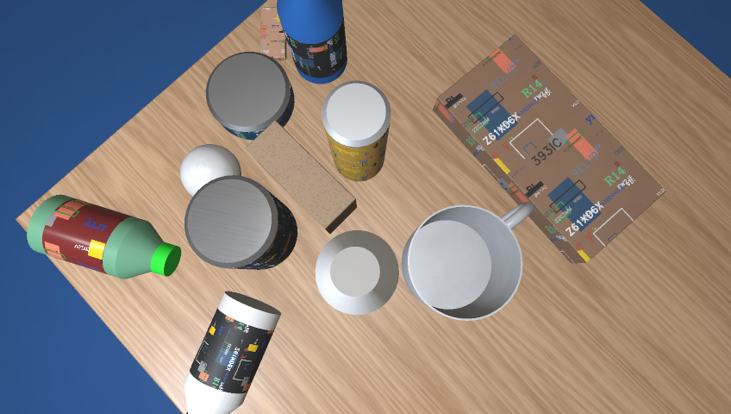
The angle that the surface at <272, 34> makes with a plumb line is 90 degrees.
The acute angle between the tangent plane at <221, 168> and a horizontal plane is 37 degrees.
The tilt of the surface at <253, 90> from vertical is 90 degrees.
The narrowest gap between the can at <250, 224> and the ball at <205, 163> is 7 millimeters.
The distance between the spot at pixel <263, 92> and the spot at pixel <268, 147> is 67 millimeters.
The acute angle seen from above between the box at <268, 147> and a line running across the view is 45 degrees.
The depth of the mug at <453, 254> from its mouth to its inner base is 83 millimeters.
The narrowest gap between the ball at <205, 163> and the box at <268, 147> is 15 millimeters.
